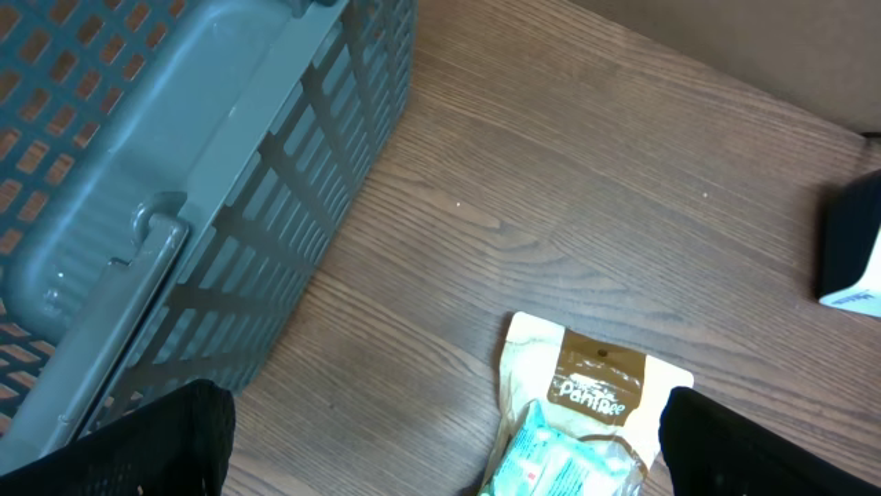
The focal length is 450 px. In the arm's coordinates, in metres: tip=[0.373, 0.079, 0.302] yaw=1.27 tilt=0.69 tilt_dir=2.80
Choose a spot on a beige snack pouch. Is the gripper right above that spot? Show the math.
Beige snack pouch: at (598, 386)
Spot straight below the gripper: (429, 367)
Offset right in the picture ≈ 0.134 m
Offset up in the picture ≈ -0.013 m
Picture right, in the arm's axes = (cos(yaw), sin(yaw)) = (cos(1.27), sin(1.27)) = (0.296, 0.955)
Picture up, in the arm's axes = (-sin(yaw), cos(yaw)) = (-0.955, 0.296)
Move = offset right * picture right + offset up * picture up = 0.134 * (0.296, 0.955) + (-0.013) * (-0.955, 0.296) = (0.052, 0.124) m
Goal = tip + move = (0.373, 0.079) + (0.052, 0.124) = (0.425, 0.203) m
Length of the move = sqrt(0.052^2 + 0.124^2) = 0.134 m
Lined up (within 0.02 m)? 0.134 >= 0.02, so no
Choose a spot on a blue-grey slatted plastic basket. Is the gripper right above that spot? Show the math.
Blue-grey slatted plastic basket: at (200, 115)
Spot straight below the gripper: (429, 367)
Offset right in the picture ≈ -0.224 m
Offset up in the picture ≈ 0.233 m
Picture right, in the arm's axes = (cos(yaw), sin(yaw)) = (cos(1.27), sin(1.27)) = (0.296, 0.955)
Picture up, in the arm's axes = (-sin(yaw), cos(yaw)) = (-0.955, 0.296)
Move = offset right * picture right + offset up * picture up = -0.224 * (0.296, 0.955) + 0.233 * (-0.955, 0.296) = (-0.289, -0.145) m
Goal = tip + move = (0.373, 0.079) + (-0.289, -0.145) = (0.084, -0.066) m
Length of the move = sqrt((-0.289)^2 + (-0.145)^2) = 0.323 m
Lined up (within 0.02 m)? 0.323 >= 0.02, so no
